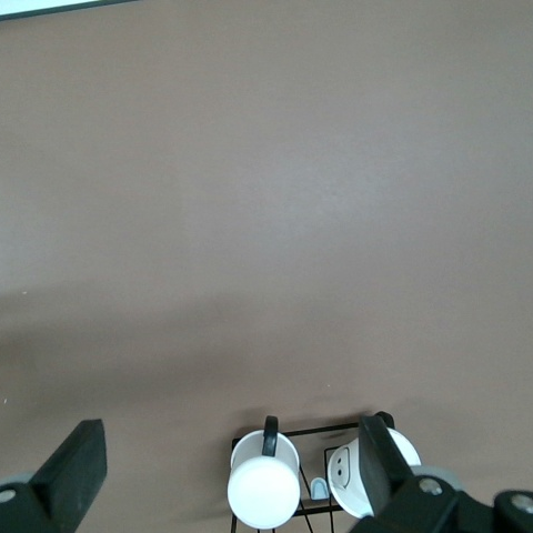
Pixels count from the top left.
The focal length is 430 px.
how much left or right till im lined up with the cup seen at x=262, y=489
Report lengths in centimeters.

right 1.5

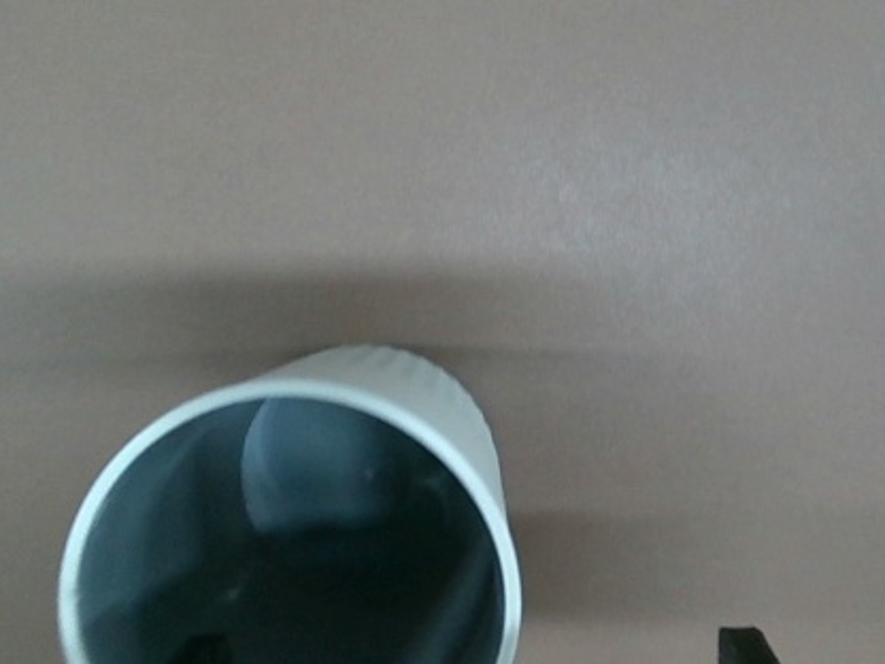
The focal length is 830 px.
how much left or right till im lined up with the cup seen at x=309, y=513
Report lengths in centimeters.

left 5.2

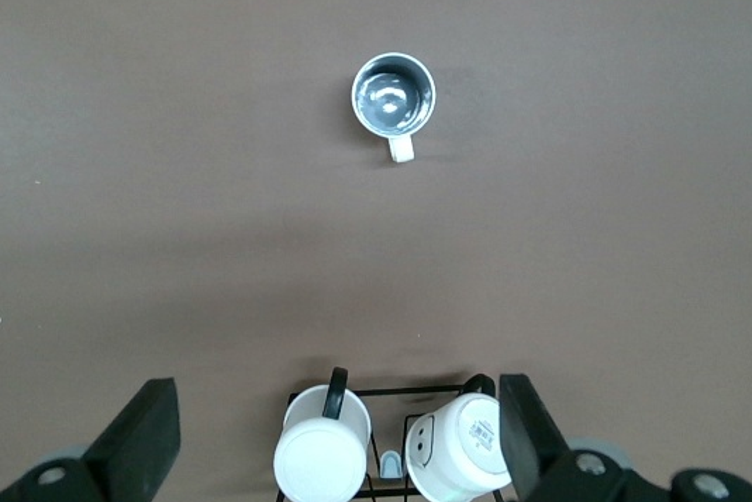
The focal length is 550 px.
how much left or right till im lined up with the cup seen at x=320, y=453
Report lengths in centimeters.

left 3.8

